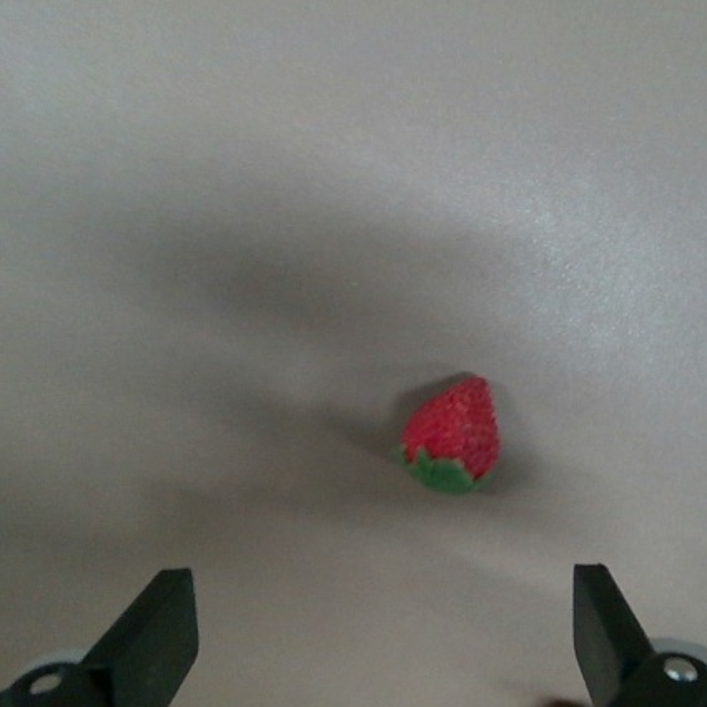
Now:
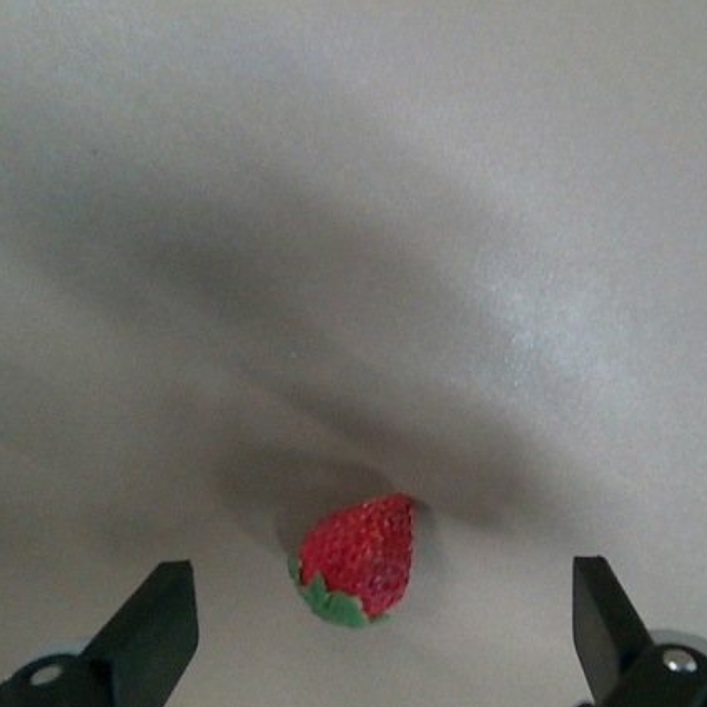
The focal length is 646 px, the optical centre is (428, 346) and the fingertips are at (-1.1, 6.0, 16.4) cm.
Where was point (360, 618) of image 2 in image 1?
[464, 478]
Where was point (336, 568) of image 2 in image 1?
[434, 439]
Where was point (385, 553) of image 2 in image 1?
[471, 420]
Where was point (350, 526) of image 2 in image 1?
[438, 406]
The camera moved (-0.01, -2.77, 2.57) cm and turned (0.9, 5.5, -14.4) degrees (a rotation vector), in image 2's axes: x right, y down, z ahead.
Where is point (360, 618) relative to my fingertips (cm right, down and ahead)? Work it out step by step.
Same point in image 1: (464, 478)
Lens distortion: small
Corrected for the turn = (464, 478) rotated by (-0.9, -5.5, 14.4) degrees = (367, 486)
Disparity in y = 486 - 618 = -132 px
Pixels from centre = 486 - 346 = 140 px
Depth = (focal length × move down - pixels from centre × move ahead) / disparity = (646 × (-2.77) - 140 × 2.57) / (-132) = (-1789.42 - 359.8) / (-132) = -2149.22 / (-132) = 16.3 cm
Right of the camera = (x - centre x) × depth / focal length = (360 - 428) × 16.3 / 646 = -1.7 cm
Down from the camera = (y - centre y) × depth / focal length = (618 - 346) × 16.3 / 646 = 6.9 cm
Offset = (right, down, depth) - fingertips = (-1.7, 6.9, 16.3) - (-1.1, 6.0, 16.4) = (-0.6, 0.9, -0.1) cm
Would closing now pinch that exact spot? yes
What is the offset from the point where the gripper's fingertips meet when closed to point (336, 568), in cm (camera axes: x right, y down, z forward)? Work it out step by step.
Same point in image 1: (434, 439)
Lens distortion: small
Corrected for the turn = (434, 439) rotated by (-0.9, -5.5, 14.4) degrees = (348, 441)
Disparity in y = 441 - 568 = -127 px
Pixels from centre = 441 - 346 = 95 px
Depth = (focal length × move down - pixels from centre × move ahead) / disparity = (646 × (-2.77) - 95 × 2.57) / (-127) = (-1789.42 - 244.15) / (-127) = -2033.57 / (-127) = 16.0 cm
Right of the camera = (x - centre x) × depth / focal length = (336 - 428) × 16.0 / 646 = -2.3 cm
Down from the camera = (y - centre y) × depth / focal length = (568 - 346) × 16.0 / 646 = 5.5 cm
Offset = (right, down, depth) - fingertips = (-2.3, 5.5, 16.0) - (-1.1, 6.0, 16.4) = (-1.2, -0.5, -0.4) cm
Would closing now pinch that exact spot? yes
